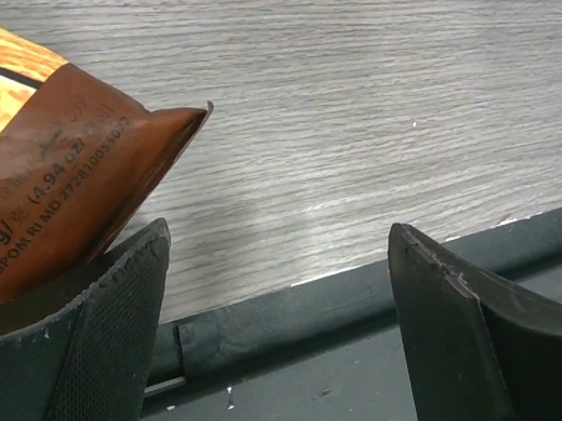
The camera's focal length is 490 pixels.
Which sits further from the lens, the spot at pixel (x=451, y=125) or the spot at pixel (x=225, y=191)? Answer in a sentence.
Measured from the camera, the farther of the spot at pixel (x=225, y=191) and the spot at pixel (x=451, y=125) is the spot at pixel (x=451, y=125).
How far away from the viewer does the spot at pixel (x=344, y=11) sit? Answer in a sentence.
Seen from the camera, the spot at pixel (x=344, y=11) lies at a depth of 8.1 inches.
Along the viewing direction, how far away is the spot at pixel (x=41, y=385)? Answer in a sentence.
In this image, the depth of the spot at pixel (x=41, y=385) is roughly 2.9 inches.
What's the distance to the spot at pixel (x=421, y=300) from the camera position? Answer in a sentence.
In camera coordinates, the spot at pixel (x=421, y=300) has a depth of 4.6 inches.
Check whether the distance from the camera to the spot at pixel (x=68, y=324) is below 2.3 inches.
Nope.
